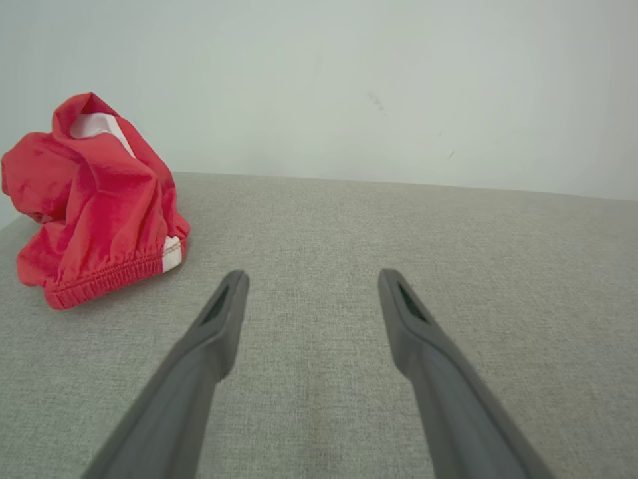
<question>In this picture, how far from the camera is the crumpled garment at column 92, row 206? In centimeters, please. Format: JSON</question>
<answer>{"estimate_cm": 23.3}</answer>
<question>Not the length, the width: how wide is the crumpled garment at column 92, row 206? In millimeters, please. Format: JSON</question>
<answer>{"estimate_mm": 114}</answer>
